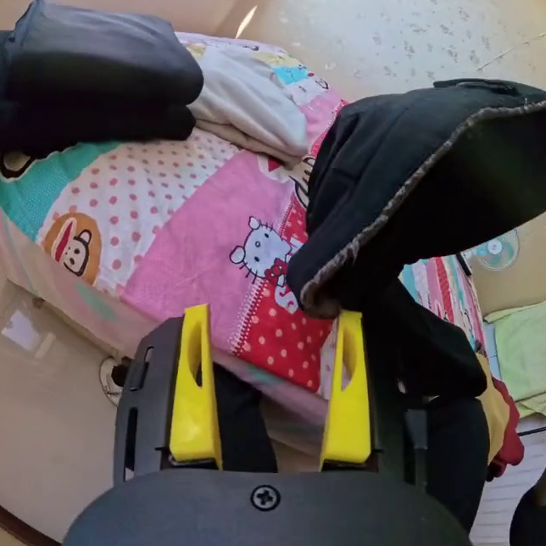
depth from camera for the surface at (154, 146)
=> The camera is 10.9 in from the surface at (154, 146).
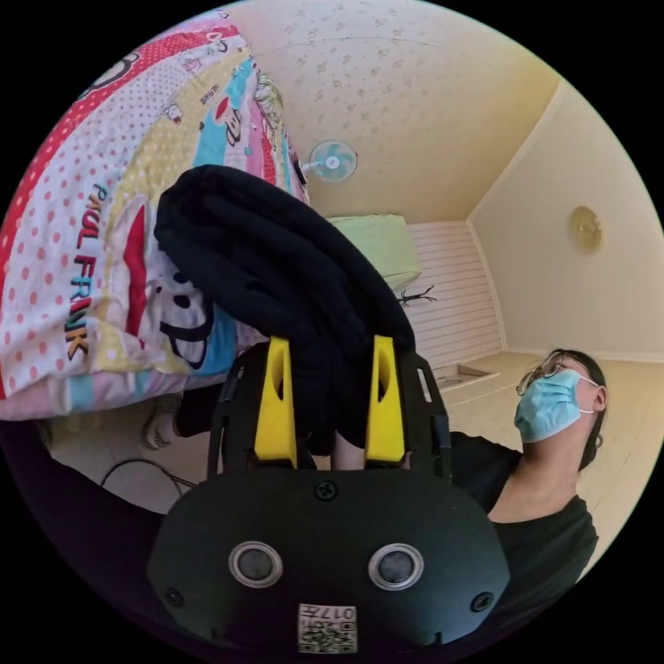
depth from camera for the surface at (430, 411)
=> The camera is 2.9 in from the surface at (430, 411).
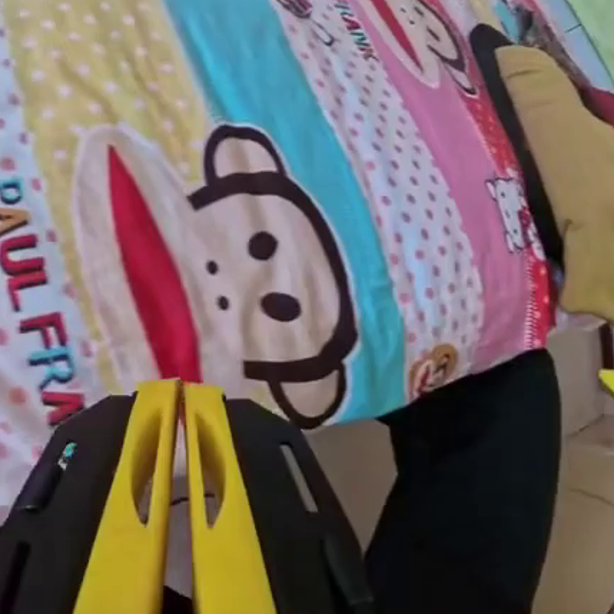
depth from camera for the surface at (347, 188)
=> The camera is 11.6 in from the surface at (347, 188).
